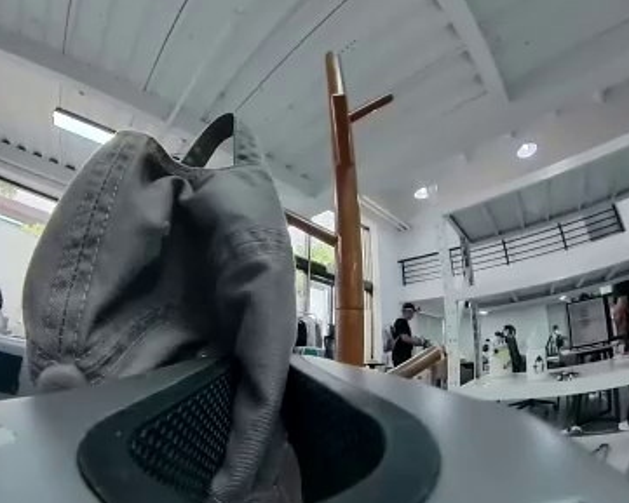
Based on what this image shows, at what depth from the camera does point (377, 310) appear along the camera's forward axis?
6.077 metres

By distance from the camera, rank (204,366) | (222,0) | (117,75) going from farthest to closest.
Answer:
(117,75)
(222,0)
(204,366)

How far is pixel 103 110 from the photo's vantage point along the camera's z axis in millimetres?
1714

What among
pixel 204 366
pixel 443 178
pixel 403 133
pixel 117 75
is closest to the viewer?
pixel 204 366

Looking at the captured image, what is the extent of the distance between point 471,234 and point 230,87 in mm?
1914

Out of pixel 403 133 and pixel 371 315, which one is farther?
pixel 371 315

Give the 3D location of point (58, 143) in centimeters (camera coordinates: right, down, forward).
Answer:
(-289.4, -122.6, 199.3)

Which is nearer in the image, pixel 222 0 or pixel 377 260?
pixel 222 0

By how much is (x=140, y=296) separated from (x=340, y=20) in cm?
180.8

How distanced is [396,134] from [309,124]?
2.500 feet

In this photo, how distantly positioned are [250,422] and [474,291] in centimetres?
127.5

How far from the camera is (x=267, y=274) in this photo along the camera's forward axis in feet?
0.339

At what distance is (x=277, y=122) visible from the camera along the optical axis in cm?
202.7

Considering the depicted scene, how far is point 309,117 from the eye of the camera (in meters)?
1.990

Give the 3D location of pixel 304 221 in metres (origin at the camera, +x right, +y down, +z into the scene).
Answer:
(-0.013, -0.037, 0.334)

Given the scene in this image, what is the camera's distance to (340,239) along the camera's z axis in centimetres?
31.3

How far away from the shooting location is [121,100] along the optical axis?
148.4cm

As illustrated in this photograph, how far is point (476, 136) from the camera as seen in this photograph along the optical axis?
1.879 metres

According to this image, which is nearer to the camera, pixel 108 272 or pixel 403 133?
pixel 108 272

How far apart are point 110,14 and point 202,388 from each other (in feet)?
7.096

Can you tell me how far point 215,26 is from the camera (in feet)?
4.035

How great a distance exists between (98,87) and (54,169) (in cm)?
196.2

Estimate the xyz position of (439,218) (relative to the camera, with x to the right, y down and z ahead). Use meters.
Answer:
(0.632, -0.157, 1.299)
